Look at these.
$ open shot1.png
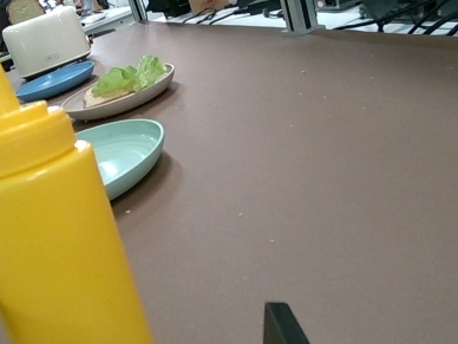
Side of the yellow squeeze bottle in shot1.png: left.
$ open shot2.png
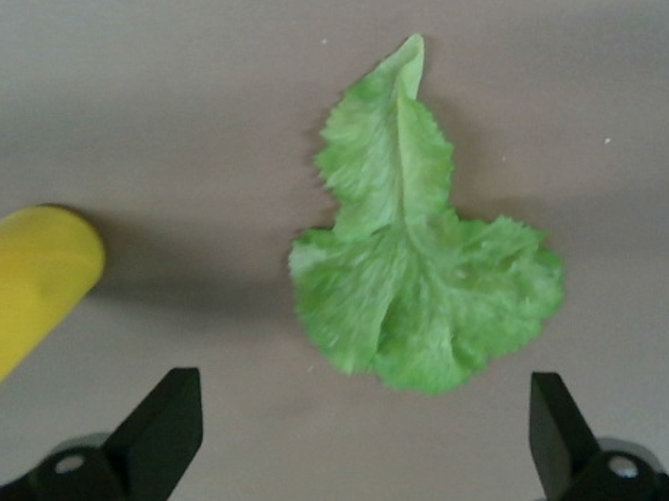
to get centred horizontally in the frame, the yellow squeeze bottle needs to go right.
